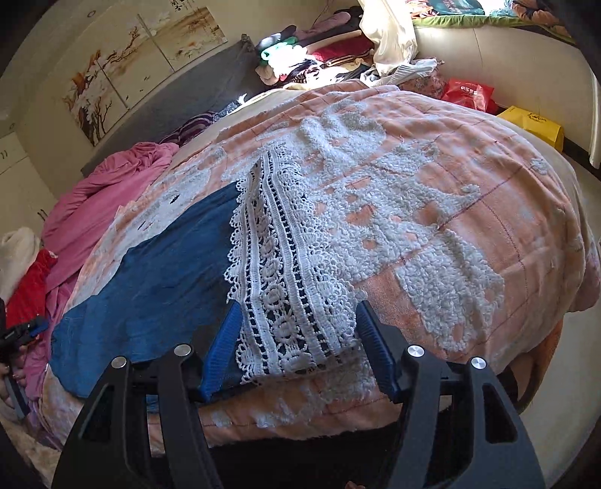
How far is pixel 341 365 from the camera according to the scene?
11.1cm

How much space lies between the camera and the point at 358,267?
0.129 metres

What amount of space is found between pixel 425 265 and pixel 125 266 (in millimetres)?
350

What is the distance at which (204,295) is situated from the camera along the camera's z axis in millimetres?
161

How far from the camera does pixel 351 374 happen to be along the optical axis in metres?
0.111

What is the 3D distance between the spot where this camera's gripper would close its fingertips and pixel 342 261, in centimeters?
3.9

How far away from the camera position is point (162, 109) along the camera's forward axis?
158.9 centimetres

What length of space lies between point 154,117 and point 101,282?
81.92 inches

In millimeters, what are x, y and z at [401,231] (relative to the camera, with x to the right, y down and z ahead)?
(66, -11, 136)

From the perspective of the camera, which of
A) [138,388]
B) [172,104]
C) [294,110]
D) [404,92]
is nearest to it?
[138,388]

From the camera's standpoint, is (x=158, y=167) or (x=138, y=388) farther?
(x=158, y=167)

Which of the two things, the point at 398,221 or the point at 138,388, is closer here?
the point at 138,388

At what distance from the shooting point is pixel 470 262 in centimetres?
10.4

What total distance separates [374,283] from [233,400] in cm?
11.8

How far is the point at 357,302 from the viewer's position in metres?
0.118

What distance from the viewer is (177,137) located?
1531 millimetres

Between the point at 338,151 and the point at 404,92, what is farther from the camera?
the point at 404,92

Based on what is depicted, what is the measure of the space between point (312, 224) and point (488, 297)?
0.121 m

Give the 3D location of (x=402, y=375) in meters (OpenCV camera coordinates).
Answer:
(0.036, 0.044, 0.065)

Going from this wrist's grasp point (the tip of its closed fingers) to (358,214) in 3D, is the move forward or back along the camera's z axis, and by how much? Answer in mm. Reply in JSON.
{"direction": "forward", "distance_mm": 28}

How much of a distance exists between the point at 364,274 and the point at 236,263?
0.284ft

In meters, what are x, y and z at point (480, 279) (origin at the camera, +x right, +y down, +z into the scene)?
(0.102, 0.017, 0.099)

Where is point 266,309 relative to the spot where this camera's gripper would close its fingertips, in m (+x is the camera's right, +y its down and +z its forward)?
(-0.018, -0.003, -0.006)

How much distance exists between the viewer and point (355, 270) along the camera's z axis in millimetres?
128

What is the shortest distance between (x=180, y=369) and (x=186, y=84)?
2.356 m

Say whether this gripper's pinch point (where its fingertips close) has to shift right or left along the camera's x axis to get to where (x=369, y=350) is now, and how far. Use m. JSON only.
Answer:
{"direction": "right", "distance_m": 0.029}

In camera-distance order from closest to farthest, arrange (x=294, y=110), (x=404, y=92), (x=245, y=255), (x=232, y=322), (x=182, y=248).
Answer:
(x=232, y=322) → (x=245, y=255) → (x=182, y=248) → (x=404, y=92) → (x=294, y=110)
